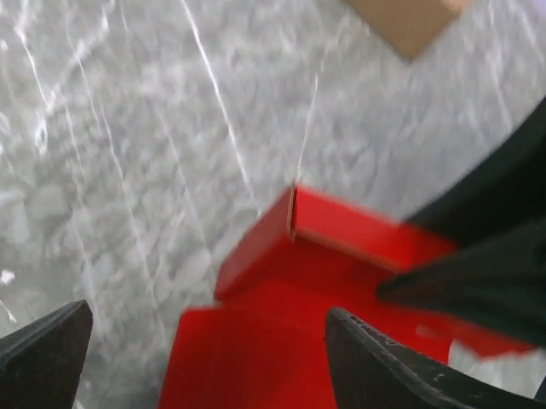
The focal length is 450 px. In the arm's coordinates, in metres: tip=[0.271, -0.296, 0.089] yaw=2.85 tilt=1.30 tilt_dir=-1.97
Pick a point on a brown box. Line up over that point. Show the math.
Brown box: pixel (408, 15)
Going straight down, the gripper lands at: (154, 355)
Error right in the image ≈ 0.167 m
Error up in the image ≈ 0.264 m
Image right, in the arm's axes = (cos(yaw), sin(yaw)) = (cos(2.85), sin(2.85)) = (-0.958, 0.287)
Image up, in the arm's axes = (-sin(yaw), cos(yaw)) = (-0.287, -0.958)
Move = error right · image right + error up · image up = 0.167 · (-0.958, 0.287) + 0.264 · (-0.287, -0.958) = (-0.236, -0.205) m
Goal = tip + move = (0.271, -0.296) + (-0.236, -0.205) = (0.035, -0.501) m
Distance to move = √((-0.236)² + (-0.205)²) = 0.313 m
Lined up before the move (within 0.02 m)? 0.313 ≥ 0.02, so no
